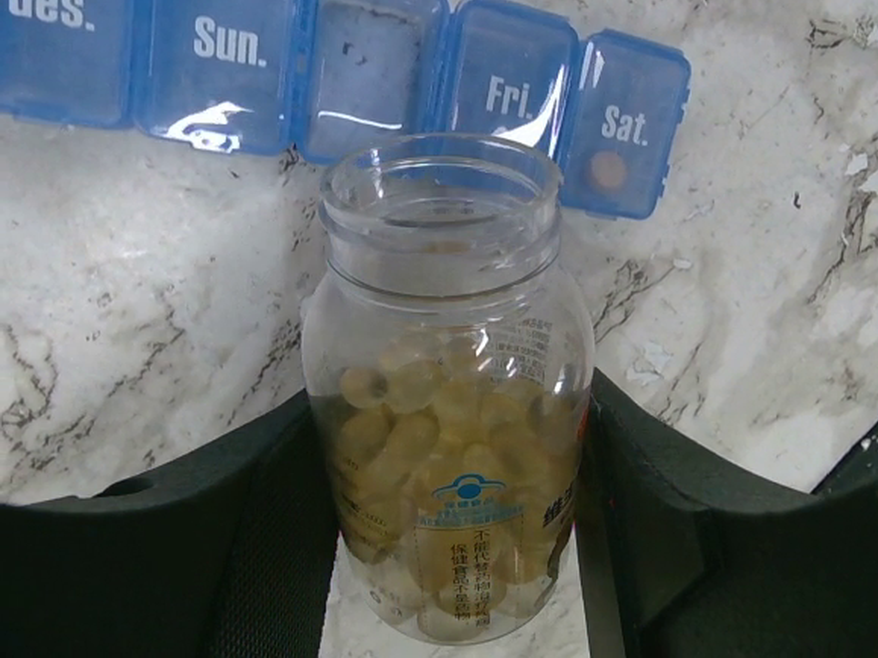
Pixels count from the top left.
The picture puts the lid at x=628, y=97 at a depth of 5.3 inches.
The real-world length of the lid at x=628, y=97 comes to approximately 1.5 inches.
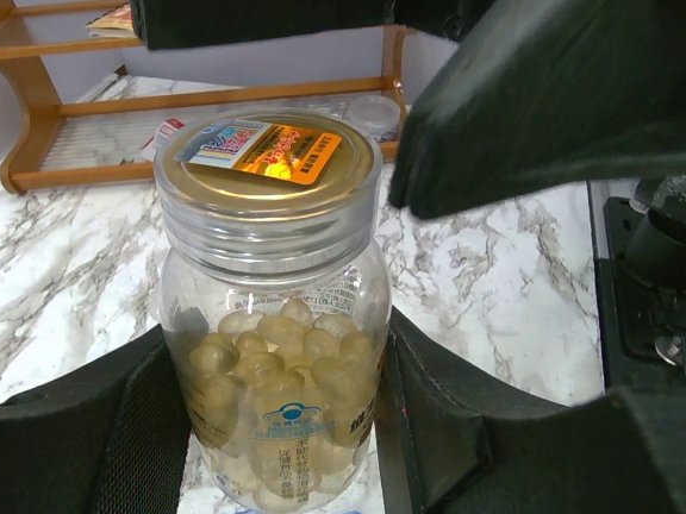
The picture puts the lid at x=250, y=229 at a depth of 2.7 inches.
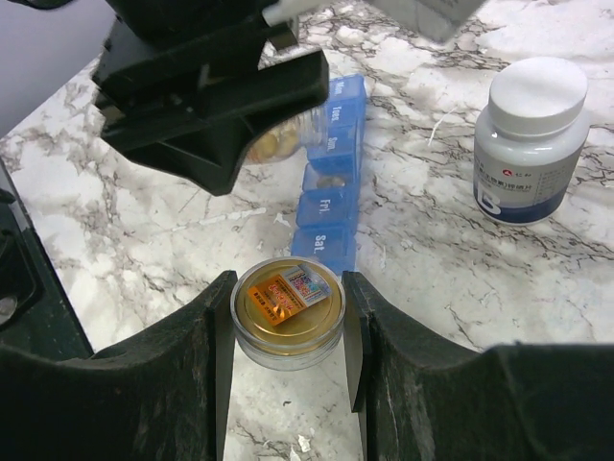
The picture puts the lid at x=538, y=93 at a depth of 6.5 inches.
